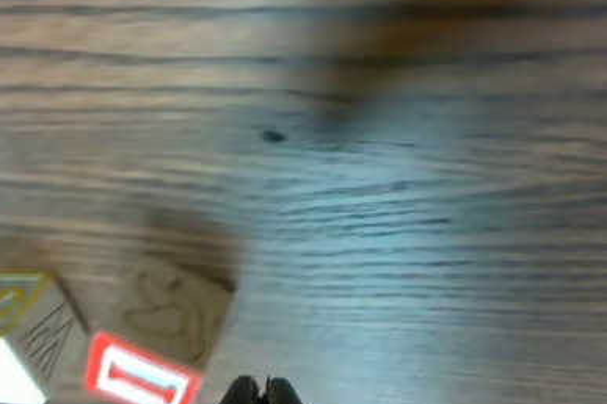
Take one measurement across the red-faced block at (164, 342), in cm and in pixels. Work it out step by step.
Real size ≈ 2.8 cm
Endpoints: (104, 318), (208, 360)
Size in pixels = √((208 - 104)² + (360 - 318)²) = 112 px
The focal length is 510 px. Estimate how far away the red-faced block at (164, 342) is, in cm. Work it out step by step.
Depth = focal length × real size / size in pixels = 510 × 2.8 / 112 = 12.8 cm
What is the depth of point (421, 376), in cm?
15.1
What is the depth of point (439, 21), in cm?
9.1
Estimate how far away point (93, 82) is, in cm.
11.7
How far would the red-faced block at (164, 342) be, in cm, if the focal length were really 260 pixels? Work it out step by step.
Depth = focal length × real size / size in pixels = 260 × 2.8 / 112 = 6.5 cm
